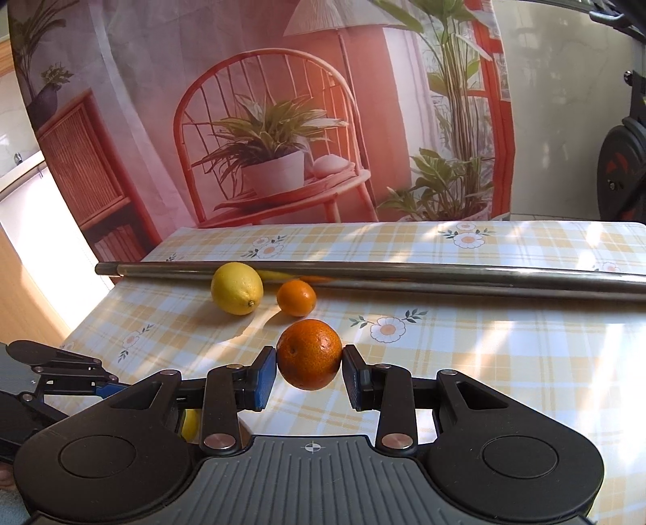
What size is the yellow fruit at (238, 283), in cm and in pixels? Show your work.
Actual size ≈ 5.3 cm
Endpoints: (226, 311), (247, 265)
Size in the image = √((247 - 226)² + (311 - 265)²) = 51 px
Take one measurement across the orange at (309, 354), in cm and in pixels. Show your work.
Actual size ≈ 3.3 cm
Endpoints: (309, 319), (309, 389)
Size in the image = 389 - 319 = 70 px
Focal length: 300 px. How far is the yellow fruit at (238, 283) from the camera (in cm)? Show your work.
Depth = focal length · actual size / size in the image = 300 · 5.3 / 51 = 31.2 cm
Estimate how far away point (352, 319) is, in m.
0.278
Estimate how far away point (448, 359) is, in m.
0.213
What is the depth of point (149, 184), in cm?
59.3
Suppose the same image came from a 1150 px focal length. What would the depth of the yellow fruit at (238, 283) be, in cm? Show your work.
Depth = focal length · actual size / size in the image = 1150 · 5.3 / 51 = 119.5 cm
